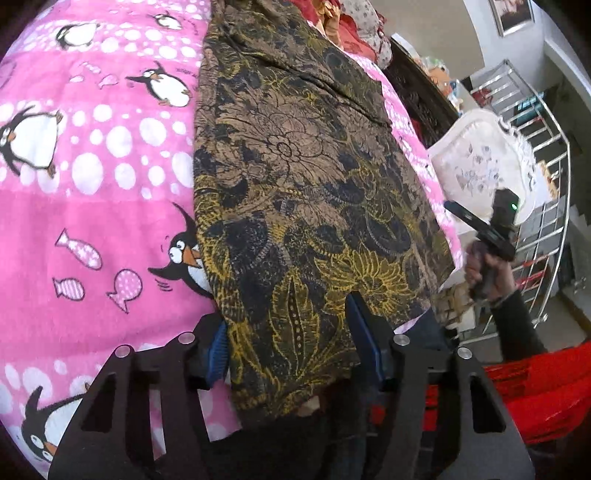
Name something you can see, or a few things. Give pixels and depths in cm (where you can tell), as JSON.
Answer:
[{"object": "brown flowery cloth", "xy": [307, 192], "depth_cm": 17.8}, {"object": "pink penguin blanket", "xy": [92, 177]}]

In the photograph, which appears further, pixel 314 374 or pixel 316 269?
pixel 316 269

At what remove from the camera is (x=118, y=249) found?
0.083m

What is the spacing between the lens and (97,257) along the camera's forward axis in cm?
7.4

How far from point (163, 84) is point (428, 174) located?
2.117 feet

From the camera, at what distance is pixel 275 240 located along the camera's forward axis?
141mm

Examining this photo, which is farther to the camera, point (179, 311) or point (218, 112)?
point (218, 112)

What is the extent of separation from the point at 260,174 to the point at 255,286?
0.077 meters

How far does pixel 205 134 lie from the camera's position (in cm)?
12.6

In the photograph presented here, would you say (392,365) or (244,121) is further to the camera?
(244,121)

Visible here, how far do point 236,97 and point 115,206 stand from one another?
0.131m

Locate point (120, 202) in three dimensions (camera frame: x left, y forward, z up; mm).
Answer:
(86, 88, 19)

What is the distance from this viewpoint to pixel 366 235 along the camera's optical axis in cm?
20.4

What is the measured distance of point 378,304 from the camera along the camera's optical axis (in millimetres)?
171

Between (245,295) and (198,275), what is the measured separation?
26 mm

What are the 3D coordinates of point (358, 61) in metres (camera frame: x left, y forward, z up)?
(-0.217, 0.555, 0.596)

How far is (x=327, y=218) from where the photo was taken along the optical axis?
18.0 cm

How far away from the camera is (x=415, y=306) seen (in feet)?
0.635
